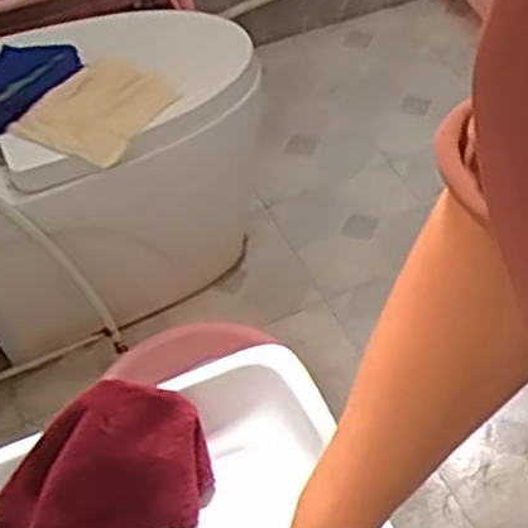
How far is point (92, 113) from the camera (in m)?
1.39
